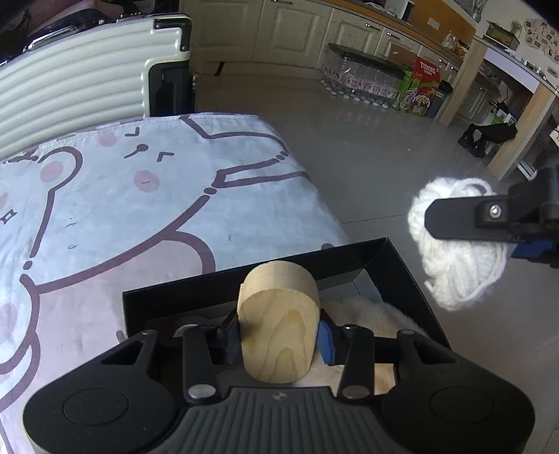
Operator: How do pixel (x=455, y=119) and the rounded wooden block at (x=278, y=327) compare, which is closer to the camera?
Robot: rounded wooden block at (x=278, y=327)
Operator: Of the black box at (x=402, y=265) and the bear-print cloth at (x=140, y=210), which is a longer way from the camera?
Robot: bear-print cloth
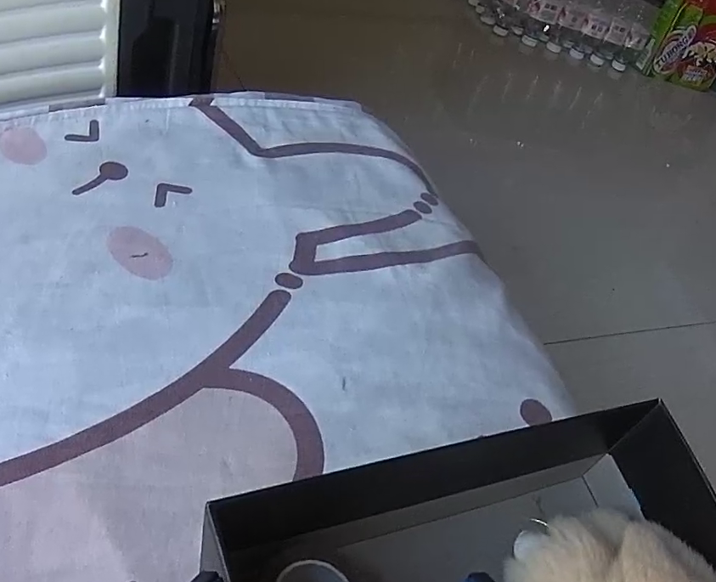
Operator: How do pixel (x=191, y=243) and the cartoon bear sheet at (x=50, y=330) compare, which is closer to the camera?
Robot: cartoon bear sheet at (x=50, y=330)
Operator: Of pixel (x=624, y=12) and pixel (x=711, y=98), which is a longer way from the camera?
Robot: pixel (x=711, y=98)
